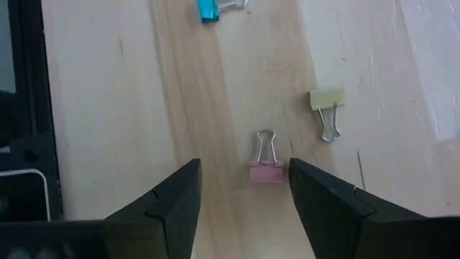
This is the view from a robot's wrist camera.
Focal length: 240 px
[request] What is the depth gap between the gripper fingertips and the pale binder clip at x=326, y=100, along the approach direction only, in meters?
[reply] 0.012
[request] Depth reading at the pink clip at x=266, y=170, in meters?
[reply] 0.109
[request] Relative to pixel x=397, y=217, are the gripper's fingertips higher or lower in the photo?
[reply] higher
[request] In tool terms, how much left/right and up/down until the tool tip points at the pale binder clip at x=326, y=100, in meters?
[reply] right 0.036 and up 0.030
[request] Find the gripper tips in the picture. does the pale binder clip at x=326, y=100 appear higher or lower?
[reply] higher
